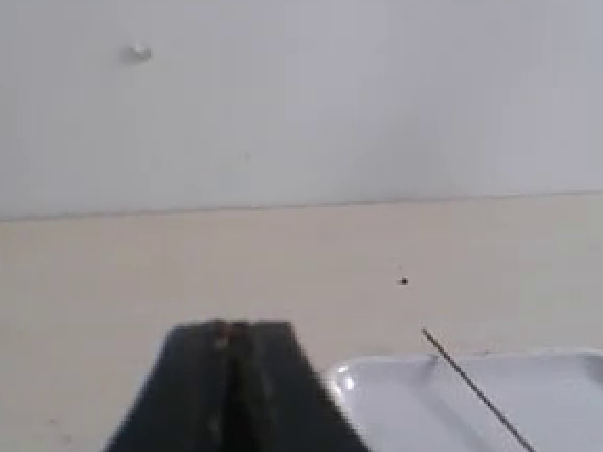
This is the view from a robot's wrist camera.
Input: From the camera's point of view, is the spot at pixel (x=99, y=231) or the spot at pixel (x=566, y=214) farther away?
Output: spot at pixel (x=566, y=214)
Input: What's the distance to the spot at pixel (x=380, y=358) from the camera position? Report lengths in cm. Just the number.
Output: 62.4
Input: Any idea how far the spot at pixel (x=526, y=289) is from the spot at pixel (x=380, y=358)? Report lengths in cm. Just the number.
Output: 15.6
